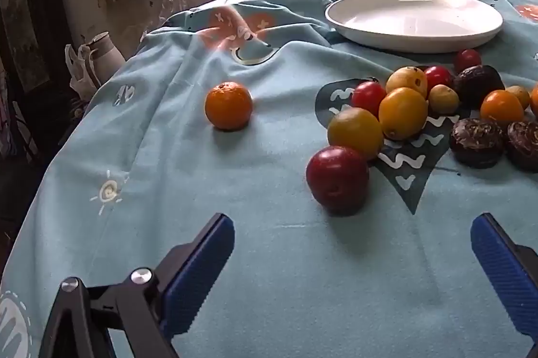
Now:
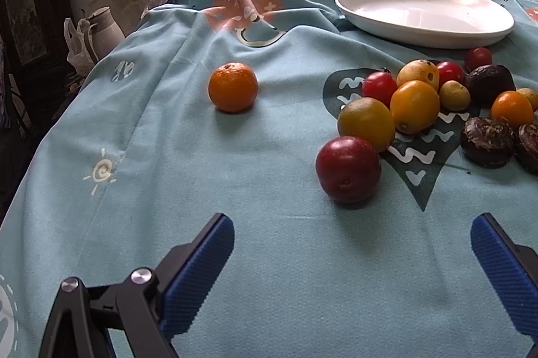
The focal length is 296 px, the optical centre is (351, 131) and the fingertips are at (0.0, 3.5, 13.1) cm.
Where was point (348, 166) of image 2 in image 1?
[336, 174]
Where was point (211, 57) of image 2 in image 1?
[207, 78]
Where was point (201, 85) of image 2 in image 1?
[198, 105]
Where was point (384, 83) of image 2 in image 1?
[373, 92]
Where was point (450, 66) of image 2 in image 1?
[438, 70]
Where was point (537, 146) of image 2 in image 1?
[526, 143]
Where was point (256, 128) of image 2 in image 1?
[252, 144]
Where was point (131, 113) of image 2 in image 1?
[133, 136]
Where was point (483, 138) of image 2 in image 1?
[471, 138]
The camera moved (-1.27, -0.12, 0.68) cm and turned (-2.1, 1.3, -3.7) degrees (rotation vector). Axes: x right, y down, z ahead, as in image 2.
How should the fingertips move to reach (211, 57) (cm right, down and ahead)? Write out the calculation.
Same point in image 1: (207, 78)
Lens distortion: too large to triangulate
Depth by eye ≈ 28.8 cm
Right of the camera ≈ -15.2 cm
Down from the camera ≈ -8.0 cm
From the fingertips = (right, down, depth) - fingertips = (-15.2, -8.0, 28.8) - (0.0, 3.5, 13.1) = (-15.2, -11.5, 15.7) cm
Would the fingertips close on that exact spot? no
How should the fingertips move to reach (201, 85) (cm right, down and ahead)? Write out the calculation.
Same point in image 1: (198, 105)
Lens distortion: large, but it mostly cancels out here
With the camera's turn undone = (198, 105) rotated by (2.1, -1.3, 3.7) degrees = (191, 83)
Parallax in x = 191 - 201 = -10 px
Pixels from centre = 191 - 351 = -160 px
Depth = (focal length · move right - pixels from centre · move ahead) / parallax = (296 · (-1.27) - (-160) · 0.68) / (-10) = (-375.92 - (-108.8)) / (-10) = -267.12 / (-10) = 26.7 cm
Right of the camera ≈ -15.0 cm
Down from the camera ≈ -4.6 cm
From the fingertips = (right, down, depth) - fingertips = (-15.0, -4.6, 26.7) - (0.0, 3.5, 13.1) = (-15.0, -8.1, 13.6) cm
Would the fingertips close on that exact spot? no
